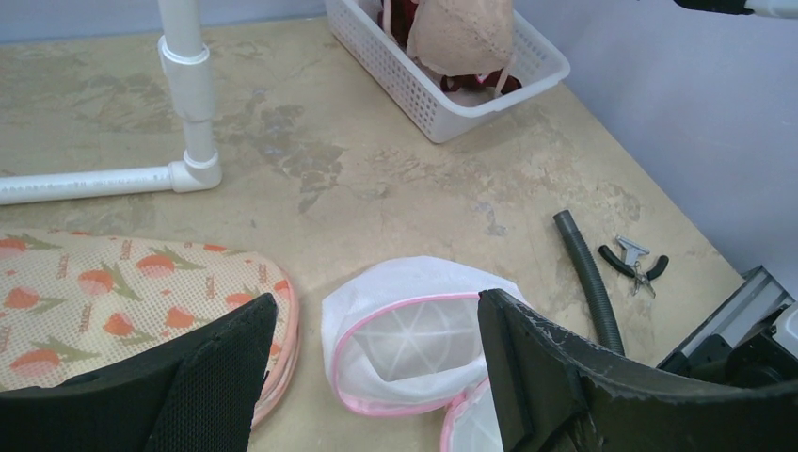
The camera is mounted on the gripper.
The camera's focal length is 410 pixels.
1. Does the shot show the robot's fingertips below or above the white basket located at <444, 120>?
The robot's fingertips appear below the white basket located at <444, 120> in the shot.
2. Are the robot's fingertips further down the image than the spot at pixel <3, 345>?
No.
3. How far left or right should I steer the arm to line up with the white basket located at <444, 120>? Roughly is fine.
6 cm to the right, roughly.
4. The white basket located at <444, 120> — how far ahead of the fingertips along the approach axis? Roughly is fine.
Looks like 37 cm.
